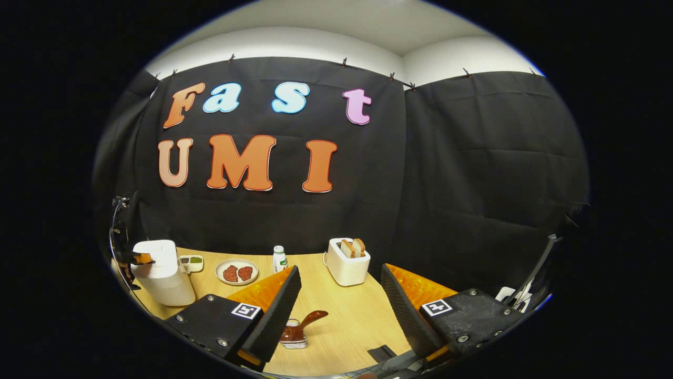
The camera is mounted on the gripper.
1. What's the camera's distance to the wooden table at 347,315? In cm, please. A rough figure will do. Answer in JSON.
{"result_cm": 38}
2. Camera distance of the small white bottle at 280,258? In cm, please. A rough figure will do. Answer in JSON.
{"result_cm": 50}
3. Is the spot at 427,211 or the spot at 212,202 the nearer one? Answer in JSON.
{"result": "spot at 212,202"}
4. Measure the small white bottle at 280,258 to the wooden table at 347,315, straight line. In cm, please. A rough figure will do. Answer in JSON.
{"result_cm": 31}
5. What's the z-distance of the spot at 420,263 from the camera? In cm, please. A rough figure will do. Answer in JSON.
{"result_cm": 84}
